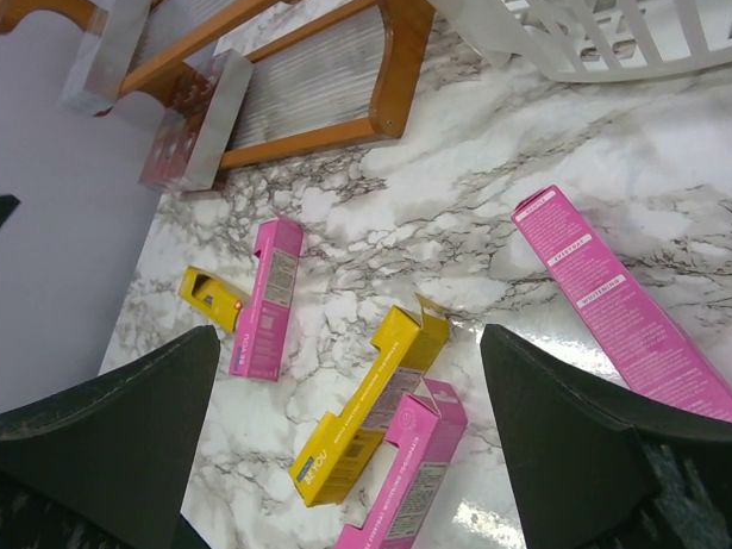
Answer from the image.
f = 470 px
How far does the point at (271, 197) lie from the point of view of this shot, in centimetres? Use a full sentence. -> The camera is separated from the point at (271, 197) by 56.5 cm.
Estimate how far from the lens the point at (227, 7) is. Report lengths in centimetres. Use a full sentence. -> Relative to the camera, the point at (227, 7) sits at a depth of 39.6 cm.
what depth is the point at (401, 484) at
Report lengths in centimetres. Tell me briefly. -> The point at (401, 484) is at a depth of 28.8 cm.
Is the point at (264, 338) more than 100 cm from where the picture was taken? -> No
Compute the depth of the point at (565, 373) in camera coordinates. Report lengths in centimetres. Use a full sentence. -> The photo places the point at (565, 373) at a depth of 9.9 cm.
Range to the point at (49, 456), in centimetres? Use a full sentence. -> From the lens, the point at (49, 456) is about 7.0 cm away.
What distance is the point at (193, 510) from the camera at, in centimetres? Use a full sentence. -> The distance between the camera and the point at (193, 510) comes out to 48.9 cm.
